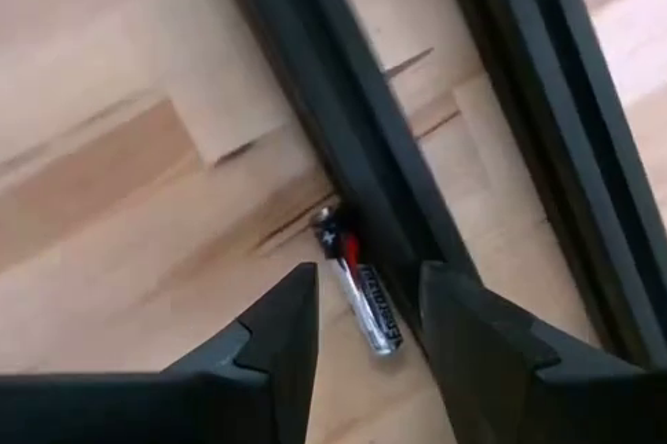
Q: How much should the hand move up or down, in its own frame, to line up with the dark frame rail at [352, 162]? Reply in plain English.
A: Move the gripper 1.0 inches up.
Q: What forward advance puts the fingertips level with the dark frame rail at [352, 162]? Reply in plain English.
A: Roughly 0.5 inches ahead of the tips.
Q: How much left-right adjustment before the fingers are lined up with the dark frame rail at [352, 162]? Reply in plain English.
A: Just about 0.2 inches left.
